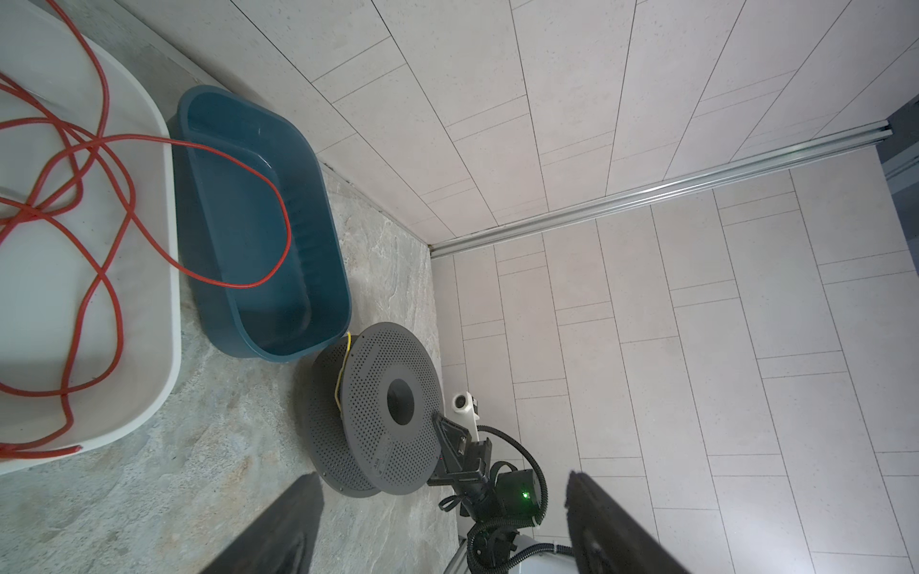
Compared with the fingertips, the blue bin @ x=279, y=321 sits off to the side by eight inches to the left.
